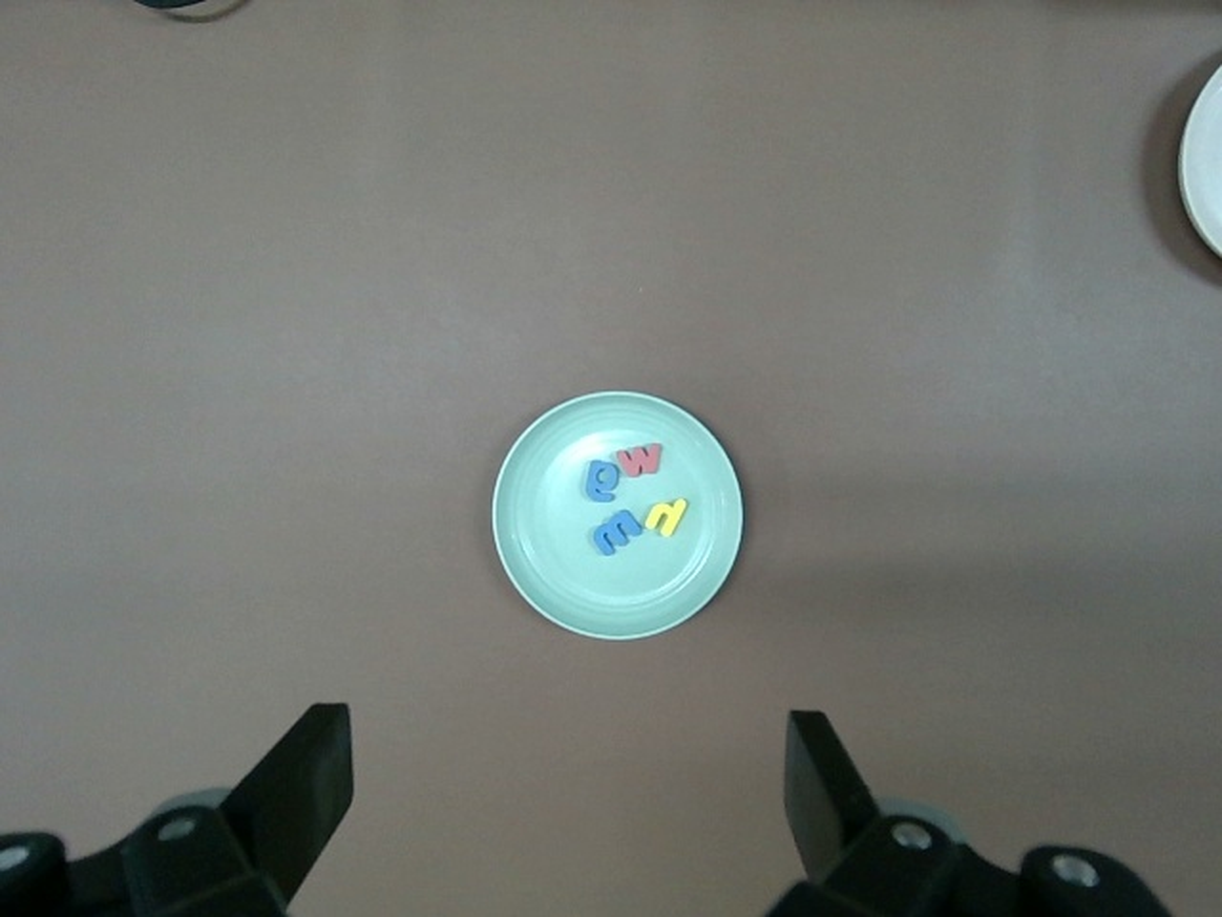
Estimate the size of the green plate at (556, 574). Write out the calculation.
Physical size ≈ 20.2 cm
Edge pixels: (491, 515), (743, 515)
Size in pixels = 743 − 491 = 252 px
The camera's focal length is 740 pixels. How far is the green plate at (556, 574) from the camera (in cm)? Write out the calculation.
Distance from the camera = focal length × physical size / size in pixels = 740 × 20.2 / 252 = 59.3 cm
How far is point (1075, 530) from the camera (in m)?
0.605
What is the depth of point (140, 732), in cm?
64.2
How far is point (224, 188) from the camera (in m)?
0.609
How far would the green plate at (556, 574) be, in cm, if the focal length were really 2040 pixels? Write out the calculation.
Distance from the camera = focal length × physical size / size in pixels = 2040 × 20.2 / 252 = 163.5 cm
